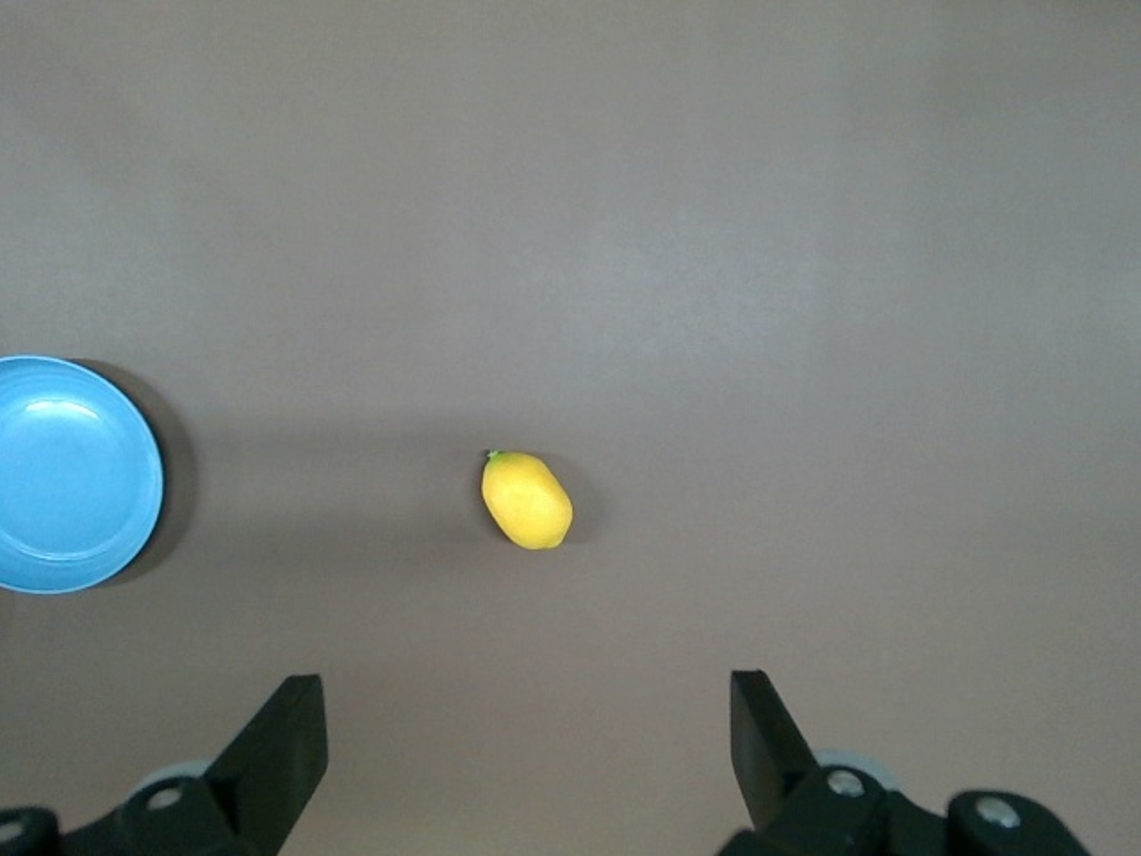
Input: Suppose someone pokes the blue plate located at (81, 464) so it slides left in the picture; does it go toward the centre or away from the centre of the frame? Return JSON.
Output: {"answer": "away from the centre"}
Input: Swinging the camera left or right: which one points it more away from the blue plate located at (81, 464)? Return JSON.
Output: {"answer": "right"}
